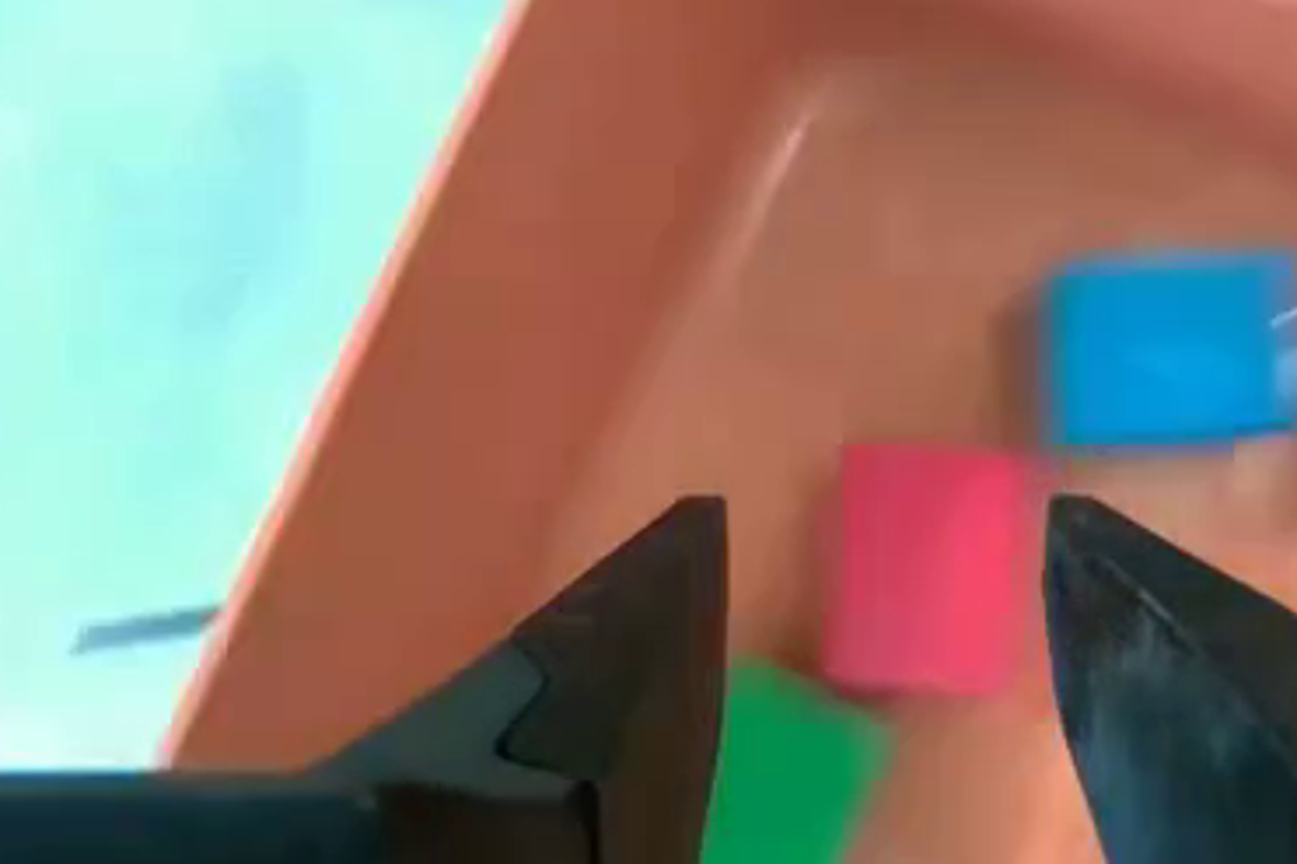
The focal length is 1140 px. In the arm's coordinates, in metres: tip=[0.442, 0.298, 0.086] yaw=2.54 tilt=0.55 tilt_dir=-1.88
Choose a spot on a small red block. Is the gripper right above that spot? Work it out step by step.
Small red block: pixel (938, 519)
Going straight down, the gripper lands at: (932, 554)
Error right in the image ≈ 0.000 m
Error up in the image ≈ 0.005 m
Image right, in the arm's axes = (cos(yaw), sin(yaw)) = (cos(2.54), sin(2.54)) = (-0.824, 0.566)
Image up, in the arm's axes = (-sin(yaw), cos(yaw)) = (-0.566, -0.824)
Move = error right * image right + error up * image up = 0.000 * (-0.824, 0.566) + 0.005 * (-0.566, -0.824) = (-0.003, -0.004) m
New position = tip + move = (0.442, 0.298) + (-0.003, -0.004) = (0.439, 0.294) m
Length of the move = sqrt((-0.003)^2 + (-0.004)^2) = 0.005 m
Lined up (within 0.02 m)? 0.005 < 0.02, so yes
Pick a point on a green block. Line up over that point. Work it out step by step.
Green block: pixel (805, 746)
Going straight down, the gripper lands at: (932, 554)
Error right in the image ≈ -0.020 m
Error up in the image ≈ -0.028 m
Image right, in the arm's axes = (cos(yaw), sin(yaw)) = (cos(2.54), sin(2.54)) = (-0.824, 0.566)
Image up, in the arm's axes = (-sin(yaw), cos(yaw)) = (-0.566, -0.824)
Move = error right * image right + error up * image up = -0.020 * (-0.824, 0.566) + (-0.028) * (-0.566, -0.824) = (0.032, 0.012) m
New position = tip + move = (0.442, 0.298) + (0.032, 0.012) = (0.474, 0.310) m
Length of the move = sqrt(0.032^2 + 0.012^2) = 0.034 m
Lined up before moving (within 0.02 m)? 0.034 >= 0.02, so no
